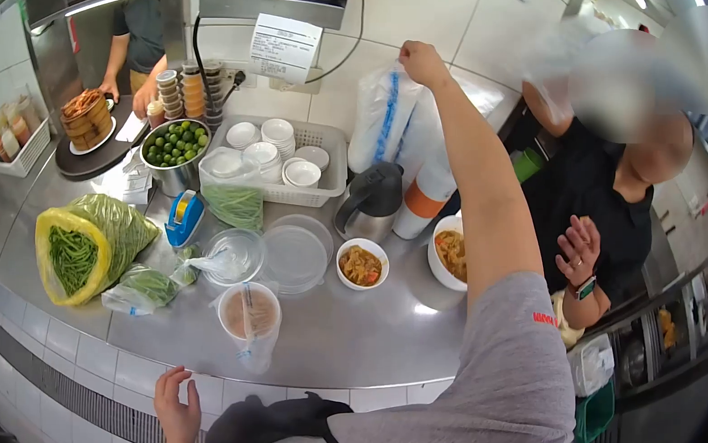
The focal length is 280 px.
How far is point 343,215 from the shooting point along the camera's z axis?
51.0cm

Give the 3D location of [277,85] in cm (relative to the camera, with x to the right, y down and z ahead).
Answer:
(-17.1, -30.8, 55.9)

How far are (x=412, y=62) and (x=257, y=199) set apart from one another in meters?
0.378

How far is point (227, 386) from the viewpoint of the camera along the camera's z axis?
1.056m

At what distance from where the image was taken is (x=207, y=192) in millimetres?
477

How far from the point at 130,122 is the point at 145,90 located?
0.372ft

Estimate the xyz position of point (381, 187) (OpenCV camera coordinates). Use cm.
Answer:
(5.1, -6.3, 51.9)

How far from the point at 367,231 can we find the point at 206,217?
1.246 ft

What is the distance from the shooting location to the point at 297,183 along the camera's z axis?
56.5cm

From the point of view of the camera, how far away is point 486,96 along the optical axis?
492 mm

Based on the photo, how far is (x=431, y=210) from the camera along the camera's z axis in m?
0.619

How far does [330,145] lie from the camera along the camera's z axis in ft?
2.274

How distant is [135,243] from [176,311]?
0.170 meters

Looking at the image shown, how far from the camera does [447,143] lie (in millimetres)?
335

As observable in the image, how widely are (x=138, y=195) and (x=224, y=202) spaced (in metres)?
0.272

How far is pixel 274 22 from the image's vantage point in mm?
251

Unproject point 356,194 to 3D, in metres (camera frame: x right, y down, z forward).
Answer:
(0.004, -0.048, 0.497)

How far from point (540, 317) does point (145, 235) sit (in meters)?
0.659

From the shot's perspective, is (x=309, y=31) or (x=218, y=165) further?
(x=218, y=165)
